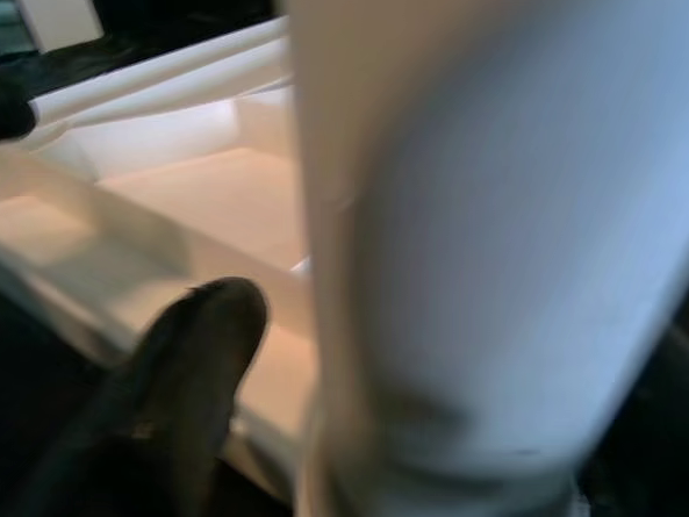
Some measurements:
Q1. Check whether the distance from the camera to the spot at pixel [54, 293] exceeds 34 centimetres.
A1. nope

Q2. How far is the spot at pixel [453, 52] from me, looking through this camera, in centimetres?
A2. 6.0

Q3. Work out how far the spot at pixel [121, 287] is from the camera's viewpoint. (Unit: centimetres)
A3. 19.4

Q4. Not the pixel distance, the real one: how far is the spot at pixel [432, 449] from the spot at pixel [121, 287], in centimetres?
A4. 17.1

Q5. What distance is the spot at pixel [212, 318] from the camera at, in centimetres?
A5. 7.7

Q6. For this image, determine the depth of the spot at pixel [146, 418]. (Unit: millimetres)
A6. 62

